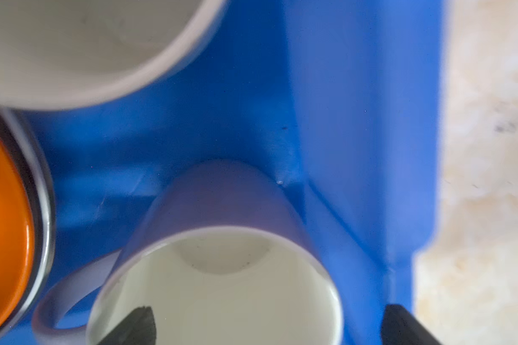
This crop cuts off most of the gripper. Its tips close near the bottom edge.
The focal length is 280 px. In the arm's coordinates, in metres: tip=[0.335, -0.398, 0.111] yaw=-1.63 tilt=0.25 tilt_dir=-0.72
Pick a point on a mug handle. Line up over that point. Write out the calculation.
Mug handle: at (51, 305)
Spot straight below the gripper: (237, 209)
Error right in the picture ≈ -0.089 m
Error up in the picture ≈ -0.017 m
Picture right, in the arm's axes = (cos(yaw), sin(yaw)) = (cos(-1.63), sin(-1.63)) = (-0.059, -0.998)
Picture up, in the arm's axes = (-sin(yaw), cos(yaw)) = (0.998, -0.059)
Move = error right · picture right + error up · picture up = -0.089 · (-0.059, -0.998) + (-0.017) · (0.998, -0.059) = (-0.012, 0.090) m
New position = tip + move = (0.335, -0.398) + (-0.012, 0.090) = (0.323, -0.308) m
Distance to move = √((-0.012)² + 0.090²) = 0.091 m
Lined up before the move (within 0.02 m)? 0.091 ≥ 0.02, so no
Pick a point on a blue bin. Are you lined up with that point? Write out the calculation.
Blue bin: at (299, 106)
Spot straight below the gripper: (237, 209)
Error right in the picture ≈ 0.036 m
Error up in the picture ≈ 0.062 m
Picture right, in the arm's axes = (cos(yaw), sin(yaw)) = (cos(-1.63), sin(-1.63)) = (-0.059, -0.998)
Picture up, in the arm's axes = (-sin(yaw), cos(yaw)) = (0.998, -0.059)
Move = error right · picture right + error up · picture up = 0.036 · (-0.059, -0.998) + 0.062 · (0.998, -0.059) = (0.060, -0.040) m
New position = tip + move = (0.335, -0.398) + (0.060, -0.040) = (0.395, -0.438) m
Distance to move = √(0.060² + (-0.040)²) = 0.072 m
Lined up (within 0.02 m)? 0.072 ≥ 0.02, so no
